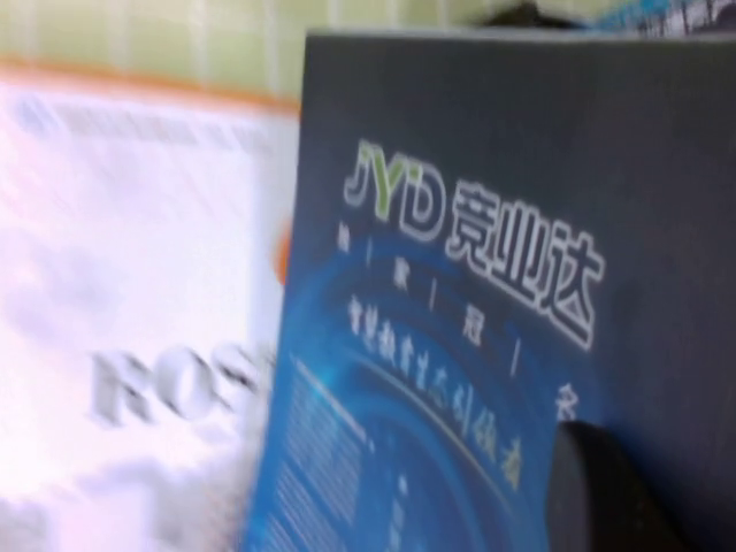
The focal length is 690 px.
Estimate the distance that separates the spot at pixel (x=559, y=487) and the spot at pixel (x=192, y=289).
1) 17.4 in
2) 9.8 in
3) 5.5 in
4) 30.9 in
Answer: 2
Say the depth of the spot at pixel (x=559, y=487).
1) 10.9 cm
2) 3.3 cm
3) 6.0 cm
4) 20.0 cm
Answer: 1
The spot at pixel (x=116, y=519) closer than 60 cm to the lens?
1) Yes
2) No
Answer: 1
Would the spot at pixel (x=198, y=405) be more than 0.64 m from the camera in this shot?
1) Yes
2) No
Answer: 2
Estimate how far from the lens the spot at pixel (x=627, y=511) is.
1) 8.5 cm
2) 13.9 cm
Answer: 1
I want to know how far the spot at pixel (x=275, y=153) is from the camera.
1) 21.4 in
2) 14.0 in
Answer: 2
